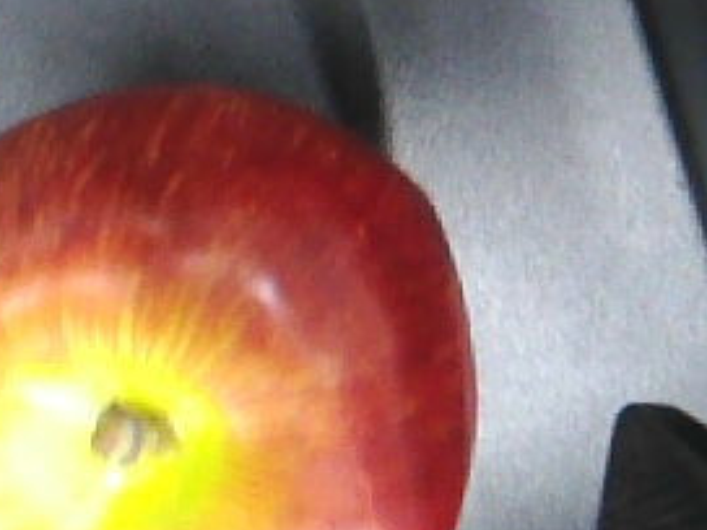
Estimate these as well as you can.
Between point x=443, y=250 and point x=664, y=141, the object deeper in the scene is point x=664, y=141.
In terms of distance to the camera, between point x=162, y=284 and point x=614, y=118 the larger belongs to point x=614, y=118.
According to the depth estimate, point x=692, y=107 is 0.185 m from the camera.
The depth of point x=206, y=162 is 0.128 m.
